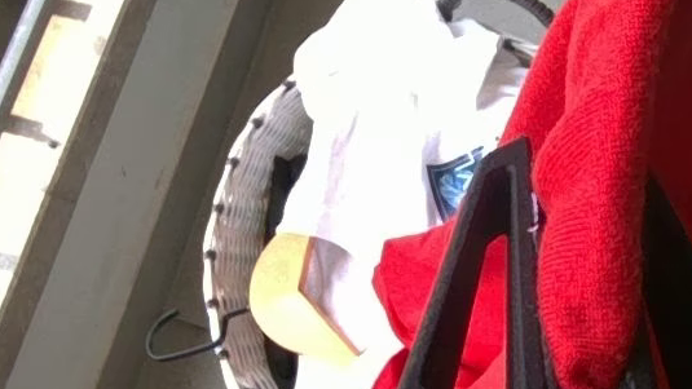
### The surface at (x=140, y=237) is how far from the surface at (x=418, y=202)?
roughly 46.3 cm

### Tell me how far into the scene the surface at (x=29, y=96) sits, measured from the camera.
Its depth is about 88.1 cm.

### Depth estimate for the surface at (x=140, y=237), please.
Roughly 101.3 cm from the viewpoint.

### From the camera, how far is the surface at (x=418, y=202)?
About 65.2 cm from the camera.

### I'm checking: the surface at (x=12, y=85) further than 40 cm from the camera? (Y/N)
Y

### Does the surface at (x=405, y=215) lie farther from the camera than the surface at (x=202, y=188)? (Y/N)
N

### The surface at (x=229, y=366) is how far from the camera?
I'd estimate 69.1 cm.

